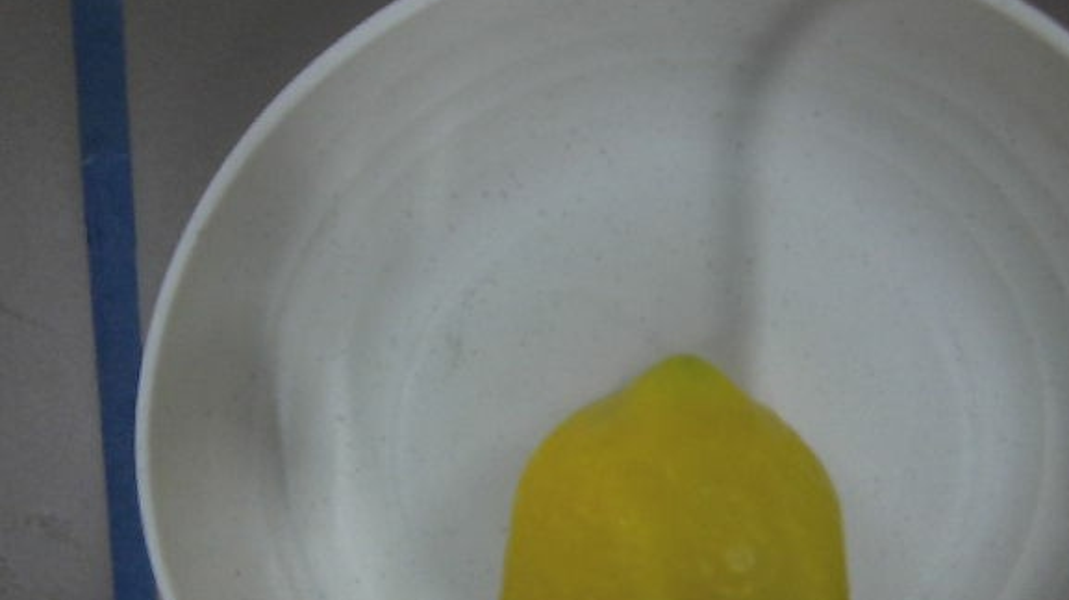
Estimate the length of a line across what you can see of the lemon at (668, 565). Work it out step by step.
True size ≈ 5.3 cm
Edges: (504, 565), (843, 565)
Size in the image = 843 - 504 = 339 px
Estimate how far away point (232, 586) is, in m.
0.168
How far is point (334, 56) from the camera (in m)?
0.134
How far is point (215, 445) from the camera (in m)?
0.162
